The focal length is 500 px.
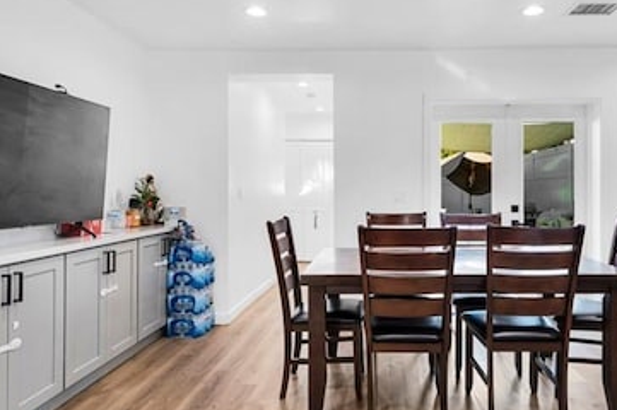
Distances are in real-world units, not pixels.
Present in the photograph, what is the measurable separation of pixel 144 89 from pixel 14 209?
2.26 m

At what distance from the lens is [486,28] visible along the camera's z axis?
12.9 ft

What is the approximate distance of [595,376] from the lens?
3201mm

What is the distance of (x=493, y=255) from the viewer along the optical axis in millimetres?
2402

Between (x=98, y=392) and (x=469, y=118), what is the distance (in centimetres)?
373

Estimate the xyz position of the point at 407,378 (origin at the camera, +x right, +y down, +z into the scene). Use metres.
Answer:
(0.67, 1.15, 3.32)

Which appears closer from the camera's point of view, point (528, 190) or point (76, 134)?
point (76, 134)

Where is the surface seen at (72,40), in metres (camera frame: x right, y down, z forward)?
(-1.66, -1.18, 3.79)

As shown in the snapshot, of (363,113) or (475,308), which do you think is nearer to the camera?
(475,308)

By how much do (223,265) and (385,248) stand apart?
2662 mm

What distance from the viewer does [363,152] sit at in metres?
4.69

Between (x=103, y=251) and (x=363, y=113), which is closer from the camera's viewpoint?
(x=103, y=251)

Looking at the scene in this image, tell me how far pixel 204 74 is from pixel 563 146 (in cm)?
351

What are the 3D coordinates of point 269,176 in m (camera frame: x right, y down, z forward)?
(-0.49, -0.38, 6.77)

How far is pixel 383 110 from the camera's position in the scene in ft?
15.2

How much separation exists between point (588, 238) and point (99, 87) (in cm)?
443

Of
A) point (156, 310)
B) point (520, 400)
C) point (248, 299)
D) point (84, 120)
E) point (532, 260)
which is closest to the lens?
point (532, 260)

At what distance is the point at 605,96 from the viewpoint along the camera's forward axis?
14.2ft

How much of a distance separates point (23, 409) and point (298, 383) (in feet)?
4.87

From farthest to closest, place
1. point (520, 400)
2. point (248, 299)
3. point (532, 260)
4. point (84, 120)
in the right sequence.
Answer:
point (248, 299) → point (84, 120) → point (520, 400) → point (532, 260)

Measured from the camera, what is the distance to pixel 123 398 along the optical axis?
3.22 m

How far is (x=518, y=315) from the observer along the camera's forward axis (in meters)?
2.45

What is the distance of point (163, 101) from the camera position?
489cm
